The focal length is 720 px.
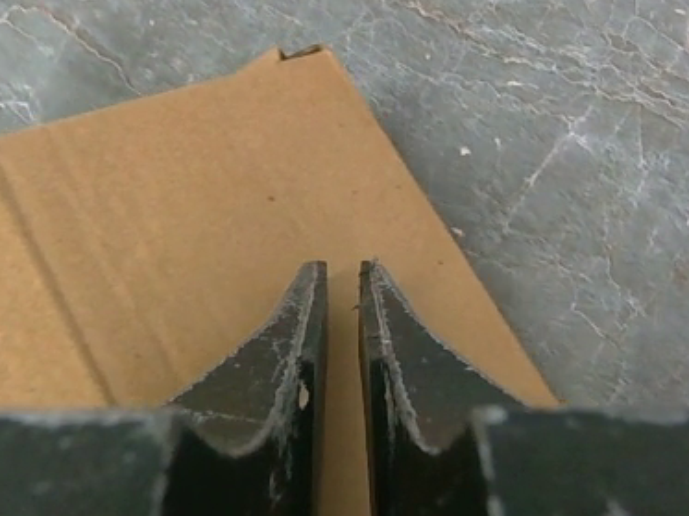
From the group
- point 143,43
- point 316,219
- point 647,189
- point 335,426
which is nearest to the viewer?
point 335,426

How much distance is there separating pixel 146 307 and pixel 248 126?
1.82 inches

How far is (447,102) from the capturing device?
232mm

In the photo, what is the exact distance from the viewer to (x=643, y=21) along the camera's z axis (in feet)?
0.74

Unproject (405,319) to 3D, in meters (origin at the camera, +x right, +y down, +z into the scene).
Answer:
(0.009, 0.009, 0.113)

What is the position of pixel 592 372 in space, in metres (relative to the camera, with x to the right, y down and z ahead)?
(0.075, 0.034, 0.222)

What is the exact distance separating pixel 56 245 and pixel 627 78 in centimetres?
17.8

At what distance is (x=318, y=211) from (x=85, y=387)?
0.06 metres

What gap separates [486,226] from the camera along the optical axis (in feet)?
0.75

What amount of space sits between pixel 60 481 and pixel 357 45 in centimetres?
22.0

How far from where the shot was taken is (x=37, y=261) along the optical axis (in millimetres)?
138

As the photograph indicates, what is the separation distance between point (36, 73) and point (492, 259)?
169 millimetres

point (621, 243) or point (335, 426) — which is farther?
point (621, 243)

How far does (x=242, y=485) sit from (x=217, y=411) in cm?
3.3

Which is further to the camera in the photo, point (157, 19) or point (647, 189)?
point (157, 19)

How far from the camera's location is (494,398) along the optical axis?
84 millimetres

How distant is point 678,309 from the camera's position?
22.0 centimetres

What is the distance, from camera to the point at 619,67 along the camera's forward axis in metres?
0.23

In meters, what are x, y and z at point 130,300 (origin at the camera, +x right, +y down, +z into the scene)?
(-0.041, 0.008, 0.141)

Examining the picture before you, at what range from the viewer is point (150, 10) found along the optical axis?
246 millimetres

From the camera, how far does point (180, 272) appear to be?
14.6cm

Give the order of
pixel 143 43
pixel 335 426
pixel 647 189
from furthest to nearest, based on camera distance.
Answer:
pixel 143 43
pixel 647 189
pixel 335 426

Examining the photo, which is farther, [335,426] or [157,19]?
[157,19]
